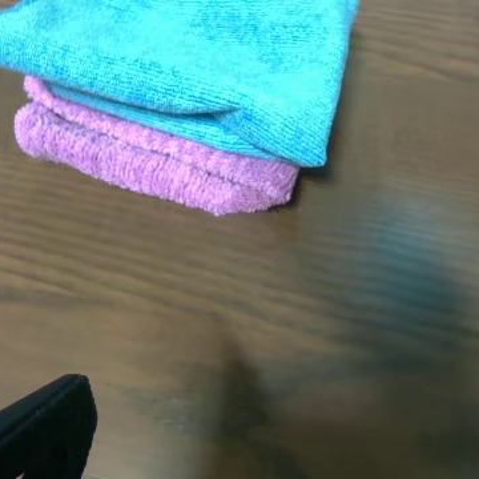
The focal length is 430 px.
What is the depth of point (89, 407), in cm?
9.9
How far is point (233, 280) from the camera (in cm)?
20.4
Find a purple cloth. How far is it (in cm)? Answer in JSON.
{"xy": [155, 164], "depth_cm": 21.5}
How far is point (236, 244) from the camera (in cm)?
21.4
